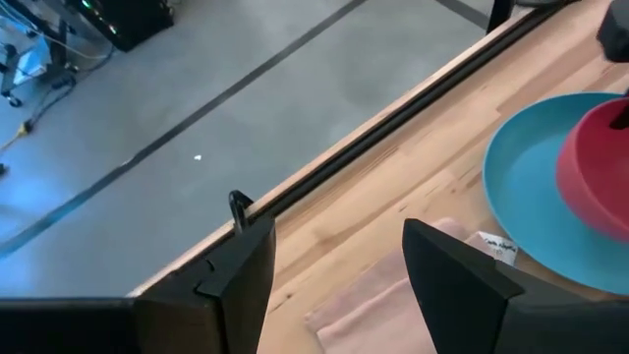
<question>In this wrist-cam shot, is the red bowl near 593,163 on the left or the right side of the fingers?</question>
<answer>right</answer>
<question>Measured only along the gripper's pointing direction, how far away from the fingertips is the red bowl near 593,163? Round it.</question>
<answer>around 0.25 m</answer>
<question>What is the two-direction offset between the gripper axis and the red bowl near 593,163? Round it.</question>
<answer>right by 0.30 m, down by 0.05 m</answer>
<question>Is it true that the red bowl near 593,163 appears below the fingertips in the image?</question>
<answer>no</answer>
